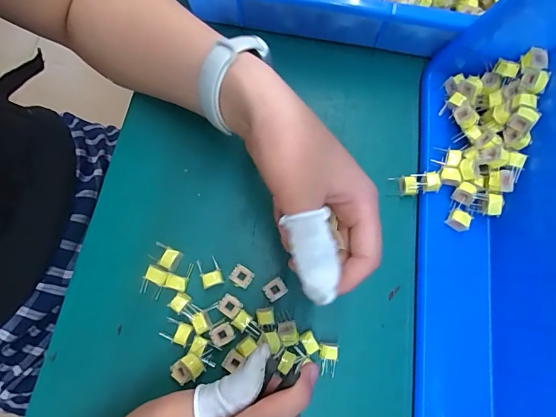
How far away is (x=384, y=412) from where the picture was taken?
290mm

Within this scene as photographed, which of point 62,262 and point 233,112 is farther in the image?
point 62,262

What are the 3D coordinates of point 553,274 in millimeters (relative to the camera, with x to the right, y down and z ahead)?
(186, 44, 251)

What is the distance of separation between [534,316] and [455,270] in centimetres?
6.0

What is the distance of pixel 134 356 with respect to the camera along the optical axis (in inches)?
11.38

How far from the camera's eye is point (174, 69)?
0.278 meters

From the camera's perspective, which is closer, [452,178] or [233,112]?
[233,112]

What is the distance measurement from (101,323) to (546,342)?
31.9 cm

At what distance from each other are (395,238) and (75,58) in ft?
3.965

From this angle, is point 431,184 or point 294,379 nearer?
point 294,379

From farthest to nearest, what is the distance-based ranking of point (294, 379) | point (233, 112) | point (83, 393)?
point (83, 393)
point (233, 112)
point (294, 379)

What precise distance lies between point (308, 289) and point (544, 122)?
0.720 feet

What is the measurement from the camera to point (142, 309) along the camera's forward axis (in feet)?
0.979

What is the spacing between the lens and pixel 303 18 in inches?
12.87

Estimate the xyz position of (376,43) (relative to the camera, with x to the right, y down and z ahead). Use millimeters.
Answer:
(89, -148, 339)

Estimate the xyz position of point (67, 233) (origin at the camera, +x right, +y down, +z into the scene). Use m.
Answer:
(-0.213, 0.026, 0.391)

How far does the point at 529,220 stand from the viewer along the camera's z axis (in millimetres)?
276

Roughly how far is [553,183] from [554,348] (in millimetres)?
111

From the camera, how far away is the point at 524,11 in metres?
0.257

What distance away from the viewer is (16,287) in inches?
14.57

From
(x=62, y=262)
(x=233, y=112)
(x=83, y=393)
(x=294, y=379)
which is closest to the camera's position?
(x=294, y=379)

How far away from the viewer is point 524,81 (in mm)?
281

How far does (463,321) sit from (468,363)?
0.104 ft
